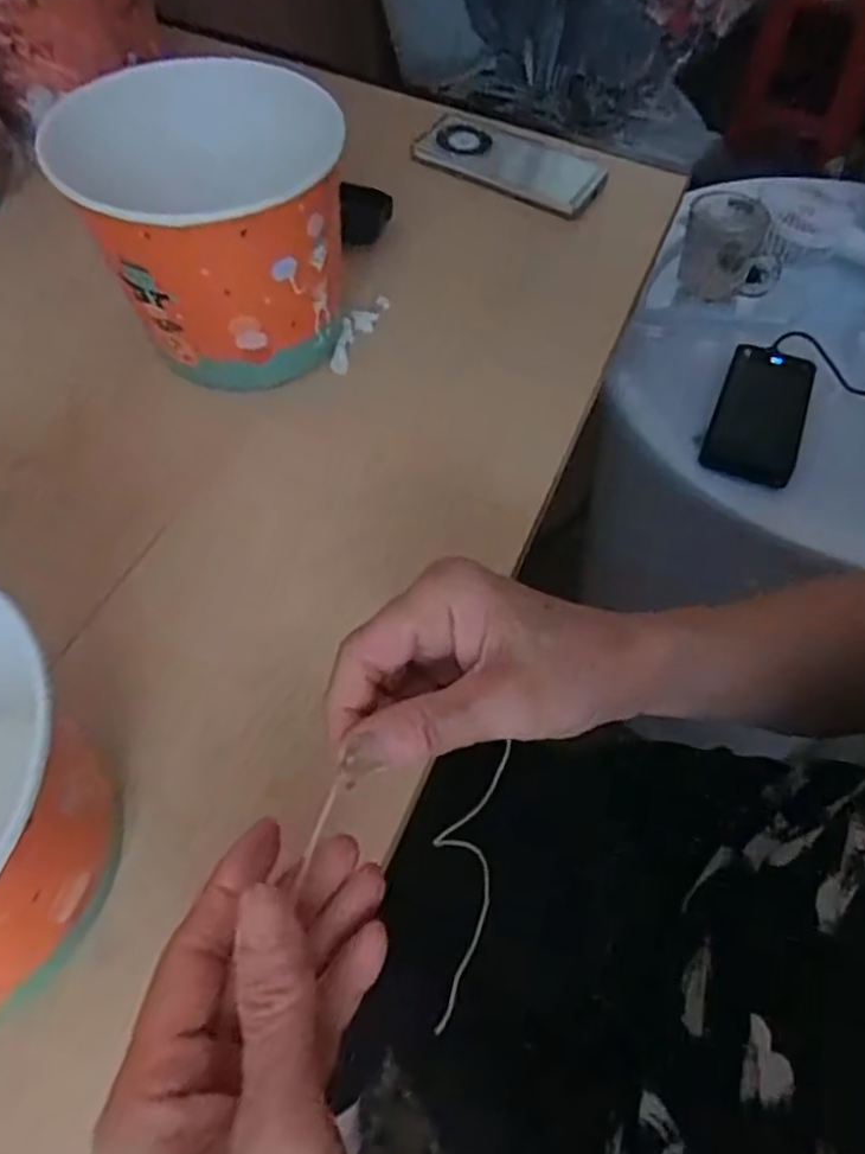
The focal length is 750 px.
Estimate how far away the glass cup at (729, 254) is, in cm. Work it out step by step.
Edge pixels: (729, 191), (729, 302)
Physical size parallel to the image plane: about 11.0 cm
Apparent size = 302 - 191 = 111 px
Distance from the camera = focal length * physical size / apparent size = 750 * 11.0 / 111 = 74.3 cm
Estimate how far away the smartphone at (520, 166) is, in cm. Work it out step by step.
Edge pixels: (425, 132), (596, 197)
Physical size parallel to the image plane: about 16.2 cm
Apparent size = sqrt((596 - 425)^2 + (197 - 132)^2) = 183 px
Distance from the camera = focal length * physical size / apparent size = 750 * 16.2 / 183 = 66.4 cm
